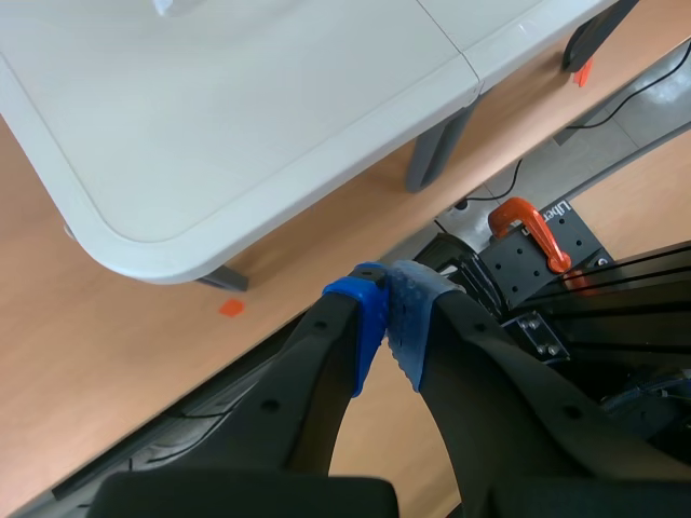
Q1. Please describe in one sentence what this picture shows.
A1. The picture shows a closed gripper with blue fingertips above wooden surfaces, beside a raised white platform with grey legs and some black equipment with an orange handle.

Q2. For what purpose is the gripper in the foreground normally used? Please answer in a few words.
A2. Grasping and moving objects.

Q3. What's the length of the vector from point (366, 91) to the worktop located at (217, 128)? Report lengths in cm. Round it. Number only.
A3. 10

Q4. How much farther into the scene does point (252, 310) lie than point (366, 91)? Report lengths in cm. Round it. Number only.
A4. 20

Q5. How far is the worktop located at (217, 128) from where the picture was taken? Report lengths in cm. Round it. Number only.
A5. 27

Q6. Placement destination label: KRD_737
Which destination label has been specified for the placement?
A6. The specified destination label is KRD_737.

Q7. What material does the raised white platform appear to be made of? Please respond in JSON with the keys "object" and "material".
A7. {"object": "raised white platform", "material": "plastic"}

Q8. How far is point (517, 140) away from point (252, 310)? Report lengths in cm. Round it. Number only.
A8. 37

